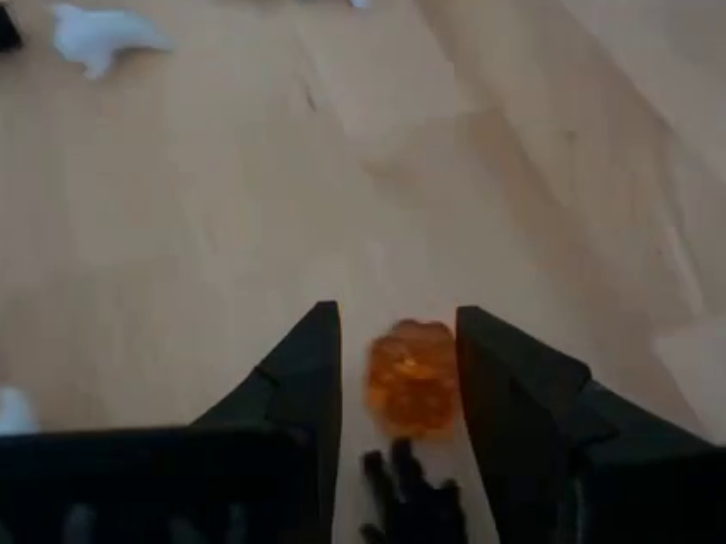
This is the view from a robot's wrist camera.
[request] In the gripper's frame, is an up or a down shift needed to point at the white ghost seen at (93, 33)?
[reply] up
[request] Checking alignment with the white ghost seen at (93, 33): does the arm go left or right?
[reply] left
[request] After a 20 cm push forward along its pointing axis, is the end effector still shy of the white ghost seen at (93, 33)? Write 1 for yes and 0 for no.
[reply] 0
